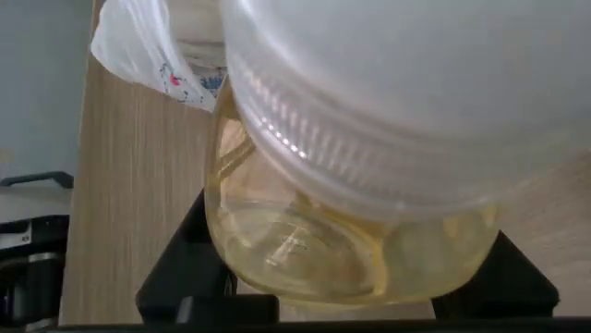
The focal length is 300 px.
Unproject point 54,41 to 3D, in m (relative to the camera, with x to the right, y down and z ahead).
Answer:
(-1.012, -0.519, 1.263)

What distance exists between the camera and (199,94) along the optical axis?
0.342 metres

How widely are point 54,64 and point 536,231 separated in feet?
5.227

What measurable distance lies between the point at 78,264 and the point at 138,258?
0.052m

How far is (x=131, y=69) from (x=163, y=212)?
168 millimetres

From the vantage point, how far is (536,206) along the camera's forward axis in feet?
1.124

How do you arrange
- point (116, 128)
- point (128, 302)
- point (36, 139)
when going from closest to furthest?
point (128, 302)
point (116, 128)
point (36, 139)

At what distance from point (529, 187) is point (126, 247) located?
442 mm

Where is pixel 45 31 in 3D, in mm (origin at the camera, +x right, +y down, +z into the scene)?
(-1059, -563, 1273)

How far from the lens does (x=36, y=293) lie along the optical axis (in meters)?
0.712

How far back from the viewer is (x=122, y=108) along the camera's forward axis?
369 mm

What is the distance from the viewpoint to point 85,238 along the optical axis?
292 mm

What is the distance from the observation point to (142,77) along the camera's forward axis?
349mm

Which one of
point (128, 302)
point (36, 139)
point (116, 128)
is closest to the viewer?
point (128, 302)

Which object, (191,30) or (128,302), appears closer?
(128,302)

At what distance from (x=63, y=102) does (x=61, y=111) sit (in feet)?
0.147

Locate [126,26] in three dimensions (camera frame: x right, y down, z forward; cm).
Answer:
(-19.2, -15.8, 34.3)

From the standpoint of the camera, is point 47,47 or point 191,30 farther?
point 47,47

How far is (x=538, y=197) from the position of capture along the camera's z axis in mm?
340

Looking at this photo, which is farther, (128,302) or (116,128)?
(116,128)

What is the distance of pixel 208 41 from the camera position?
43.5 cm

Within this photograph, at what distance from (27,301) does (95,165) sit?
63.6 centimetres

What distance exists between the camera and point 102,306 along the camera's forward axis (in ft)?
0.885
